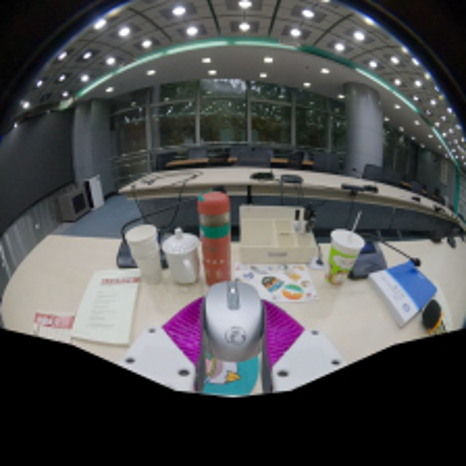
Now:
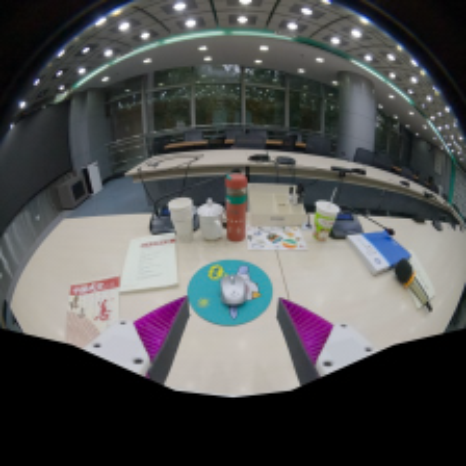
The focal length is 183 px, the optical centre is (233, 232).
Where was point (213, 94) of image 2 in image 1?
[220, 111]
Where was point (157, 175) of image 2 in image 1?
[150, 194]
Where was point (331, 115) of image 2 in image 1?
[338, 132]
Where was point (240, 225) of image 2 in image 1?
[221, 267]
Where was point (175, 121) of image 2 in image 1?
[183, 139]
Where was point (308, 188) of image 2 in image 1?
[317, 210]
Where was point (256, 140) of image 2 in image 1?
[262, 158]
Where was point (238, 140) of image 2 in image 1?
[241, 158]
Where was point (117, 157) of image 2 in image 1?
[122, 171]
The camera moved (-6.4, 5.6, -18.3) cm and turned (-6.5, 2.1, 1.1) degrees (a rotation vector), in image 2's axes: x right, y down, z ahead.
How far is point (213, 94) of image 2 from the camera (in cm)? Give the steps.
Same point in image 1: (220, 111)
Lens distortion: too large to triangulate
Estimated depth: about 386.0 cm
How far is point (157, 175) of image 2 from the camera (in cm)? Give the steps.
Same point in image 1: (150, 194)
Lens distortion: too large to triangulate
Estimated depth: about 166.6 cm
